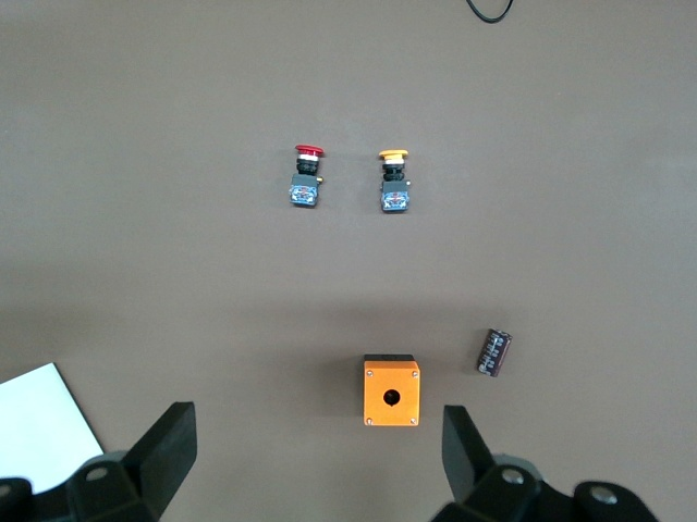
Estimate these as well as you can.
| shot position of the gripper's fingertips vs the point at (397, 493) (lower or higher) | higher |
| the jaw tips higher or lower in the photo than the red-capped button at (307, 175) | lower |
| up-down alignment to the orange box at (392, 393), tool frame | 162 mm down |
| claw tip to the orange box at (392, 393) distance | 424 mm |
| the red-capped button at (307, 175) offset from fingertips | 43 mm to the left, then 128 mm up, then 411 mm forward |
